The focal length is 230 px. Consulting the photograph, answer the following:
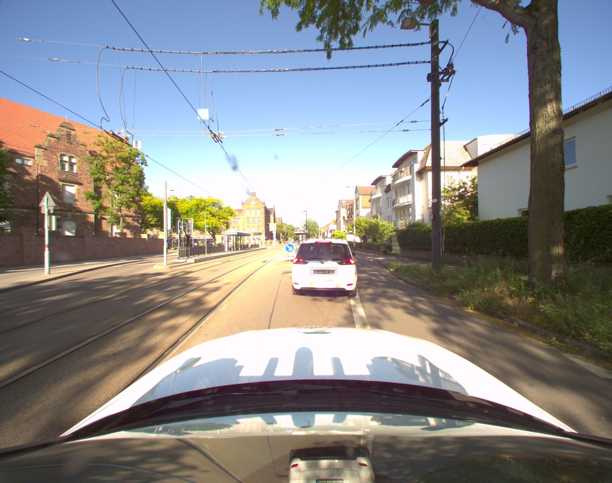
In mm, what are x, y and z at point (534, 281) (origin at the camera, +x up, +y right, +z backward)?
(-688, 3784, -3867)

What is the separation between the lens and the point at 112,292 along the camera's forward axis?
7532 millimetres

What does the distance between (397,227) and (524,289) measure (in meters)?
26.1

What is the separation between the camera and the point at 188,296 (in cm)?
668

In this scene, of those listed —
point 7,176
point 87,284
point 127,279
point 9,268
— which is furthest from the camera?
point 7,176

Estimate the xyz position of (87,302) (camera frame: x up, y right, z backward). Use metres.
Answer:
(-1.68, -6.09, -6.26)

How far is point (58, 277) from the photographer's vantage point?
1081cm

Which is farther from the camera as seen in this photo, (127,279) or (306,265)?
(127,279)

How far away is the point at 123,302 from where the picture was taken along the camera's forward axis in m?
6.04

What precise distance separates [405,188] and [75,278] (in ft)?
94.8

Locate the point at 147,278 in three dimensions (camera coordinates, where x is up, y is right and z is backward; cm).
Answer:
(-173, -736, -1037)

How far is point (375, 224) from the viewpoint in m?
28.1

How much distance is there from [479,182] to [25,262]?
31890 mm

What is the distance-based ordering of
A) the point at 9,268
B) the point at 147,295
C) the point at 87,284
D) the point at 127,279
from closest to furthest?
the point at 147,295
the point at 87,284
the point at 127,279
the point at 9,268

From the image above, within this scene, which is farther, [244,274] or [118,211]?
[118,211]

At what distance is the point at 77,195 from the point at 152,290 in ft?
119

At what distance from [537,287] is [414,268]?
14.8 feet

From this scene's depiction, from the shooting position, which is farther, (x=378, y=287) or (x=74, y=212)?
(x=74, y=212)

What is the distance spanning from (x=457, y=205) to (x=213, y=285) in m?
17.3

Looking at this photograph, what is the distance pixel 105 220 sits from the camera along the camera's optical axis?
113ft

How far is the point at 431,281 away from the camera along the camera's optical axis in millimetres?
7004

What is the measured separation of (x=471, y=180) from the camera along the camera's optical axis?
19.3 meters

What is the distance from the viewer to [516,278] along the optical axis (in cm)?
492
